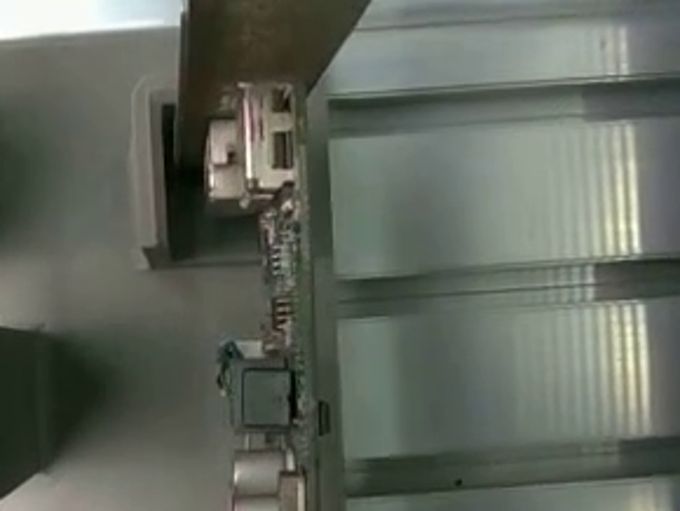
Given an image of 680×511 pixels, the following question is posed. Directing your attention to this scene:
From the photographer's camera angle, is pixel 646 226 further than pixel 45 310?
Yes

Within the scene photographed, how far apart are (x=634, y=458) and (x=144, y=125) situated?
0.129 meters

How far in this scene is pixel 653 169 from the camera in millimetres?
216

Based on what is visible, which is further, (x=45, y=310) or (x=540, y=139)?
(x=540, y=139)

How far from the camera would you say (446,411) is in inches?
8.13

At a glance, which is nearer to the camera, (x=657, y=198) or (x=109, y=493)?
(x=109, y=493)

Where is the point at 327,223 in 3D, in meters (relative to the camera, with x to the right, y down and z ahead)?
(-0.003, -0.007, 0.204)

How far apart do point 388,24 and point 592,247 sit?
0.066 meters

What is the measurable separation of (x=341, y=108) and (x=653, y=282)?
0.255ft

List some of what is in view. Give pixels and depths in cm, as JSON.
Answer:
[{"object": "gpu", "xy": [273, 385], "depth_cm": 13.6}]

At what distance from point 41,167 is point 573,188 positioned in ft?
0.379

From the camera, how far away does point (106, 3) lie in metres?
0.205

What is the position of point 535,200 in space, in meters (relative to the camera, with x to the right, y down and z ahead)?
(0.042, -0.011, 0.212)

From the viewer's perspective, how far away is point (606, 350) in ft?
0.693

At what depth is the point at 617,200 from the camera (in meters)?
0.214

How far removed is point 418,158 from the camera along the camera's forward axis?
8.29 inches

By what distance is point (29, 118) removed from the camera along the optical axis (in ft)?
0.647

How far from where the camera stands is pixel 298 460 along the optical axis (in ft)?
0.441
